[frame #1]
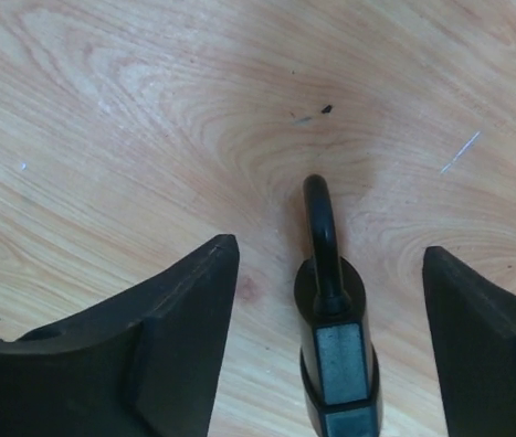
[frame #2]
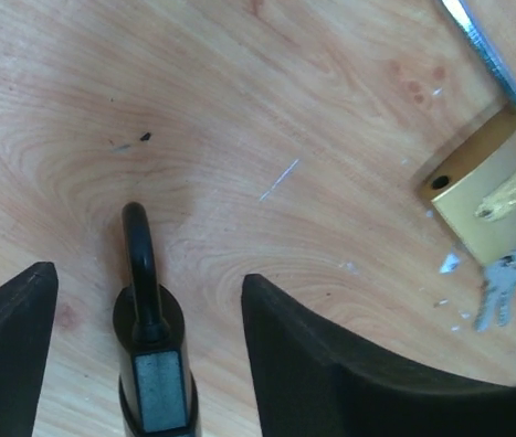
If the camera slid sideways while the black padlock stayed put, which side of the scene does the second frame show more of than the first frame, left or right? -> right
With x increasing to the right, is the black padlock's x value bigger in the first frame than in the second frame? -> yes
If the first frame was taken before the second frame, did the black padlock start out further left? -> no
